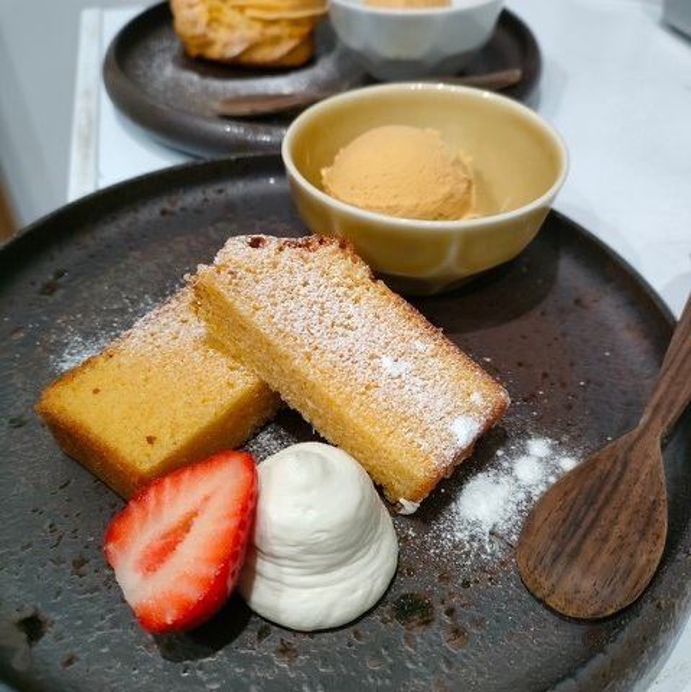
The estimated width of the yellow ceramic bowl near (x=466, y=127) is 3 inches.
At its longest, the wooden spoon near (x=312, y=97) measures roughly 5 inches.
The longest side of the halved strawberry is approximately 2 inches.
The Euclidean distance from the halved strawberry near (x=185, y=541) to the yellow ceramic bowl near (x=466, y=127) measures 7 inches.
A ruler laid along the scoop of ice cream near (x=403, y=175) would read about 2 inches.
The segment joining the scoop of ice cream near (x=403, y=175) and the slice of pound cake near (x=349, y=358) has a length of 3 inches.
